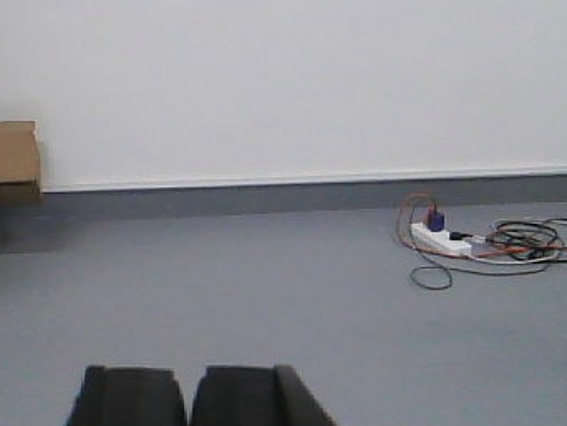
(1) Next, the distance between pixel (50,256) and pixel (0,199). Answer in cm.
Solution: Approx. 22.0 centimeters.
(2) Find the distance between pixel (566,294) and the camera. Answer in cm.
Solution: Approx. 223.3 centimeters.
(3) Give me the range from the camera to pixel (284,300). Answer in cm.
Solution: Approx. 210.9 centimeters.
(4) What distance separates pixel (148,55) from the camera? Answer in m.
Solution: Approx. 2.410 meters.
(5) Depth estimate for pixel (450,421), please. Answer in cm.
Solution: Approx. 166.8 centimeters.
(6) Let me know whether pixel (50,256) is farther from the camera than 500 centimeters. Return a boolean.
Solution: False
